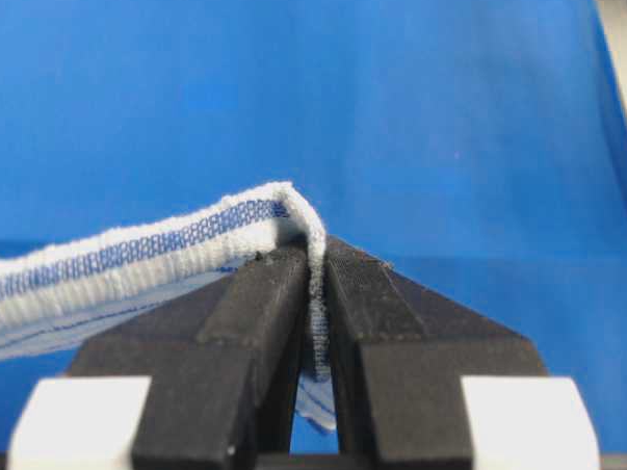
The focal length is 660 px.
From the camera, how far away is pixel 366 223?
337 mm

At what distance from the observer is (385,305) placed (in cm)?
10.7

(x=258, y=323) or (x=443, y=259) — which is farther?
(x=443, y=259)

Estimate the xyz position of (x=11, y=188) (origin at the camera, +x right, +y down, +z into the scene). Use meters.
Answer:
(-0.139, -0.021, 0.303)

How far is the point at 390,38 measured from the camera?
1.287ft

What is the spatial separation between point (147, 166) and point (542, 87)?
24.2cm

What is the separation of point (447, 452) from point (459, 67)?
0.356 metres

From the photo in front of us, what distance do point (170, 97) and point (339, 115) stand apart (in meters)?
0.091

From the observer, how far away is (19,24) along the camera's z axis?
1.127ft

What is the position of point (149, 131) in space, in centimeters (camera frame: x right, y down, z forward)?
(-8.3, -5.2, 33.2)

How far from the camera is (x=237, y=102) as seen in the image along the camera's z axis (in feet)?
1.152

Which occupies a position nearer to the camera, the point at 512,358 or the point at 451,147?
the point at 512,358

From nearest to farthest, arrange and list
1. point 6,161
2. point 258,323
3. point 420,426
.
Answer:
1. point 420,426
2. point 258,323
3. point 6,161

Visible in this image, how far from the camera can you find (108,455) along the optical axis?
0.068 meters

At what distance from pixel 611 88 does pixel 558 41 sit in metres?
0.045

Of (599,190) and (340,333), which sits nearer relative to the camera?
(340,333)

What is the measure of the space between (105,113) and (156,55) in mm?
46

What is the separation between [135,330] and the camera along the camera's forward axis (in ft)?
0.315

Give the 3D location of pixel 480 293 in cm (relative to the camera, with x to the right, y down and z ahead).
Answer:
(8.4, 3.0, 33.4)

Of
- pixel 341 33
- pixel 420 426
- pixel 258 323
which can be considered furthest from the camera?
pixel 341 33

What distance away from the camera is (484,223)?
35.3cm

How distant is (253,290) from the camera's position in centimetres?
11.5

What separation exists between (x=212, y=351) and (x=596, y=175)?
0.352 metres
